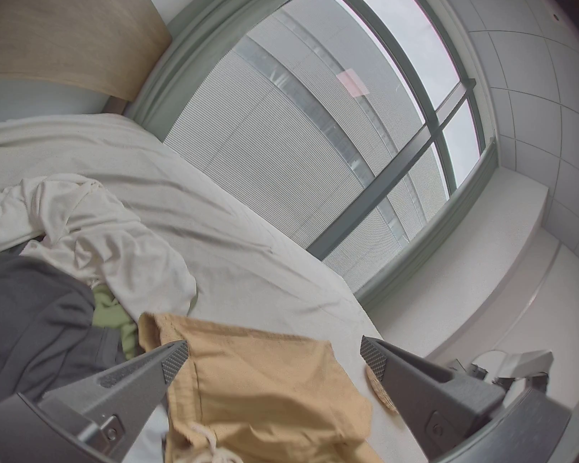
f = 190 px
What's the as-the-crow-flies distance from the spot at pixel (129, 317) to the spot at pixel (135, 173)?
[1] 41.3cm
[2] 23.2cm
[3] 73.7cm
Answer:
[1]
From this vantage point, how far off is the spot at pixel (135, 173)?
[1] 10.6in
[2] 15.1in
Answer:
[2]
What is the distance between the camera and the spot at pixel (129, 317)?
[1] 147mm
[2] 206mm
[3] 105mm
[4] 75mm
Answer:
[1]
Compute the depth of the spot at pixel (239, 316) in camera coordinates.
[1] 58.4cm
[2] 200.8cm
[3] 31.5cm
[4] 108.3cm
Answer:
[3]
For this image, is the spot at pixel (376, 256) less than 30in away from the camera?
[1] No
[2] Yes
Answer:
[1]
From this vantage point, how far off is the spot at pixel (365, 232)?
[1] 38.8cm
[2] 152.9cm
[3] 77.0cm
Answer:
[2]
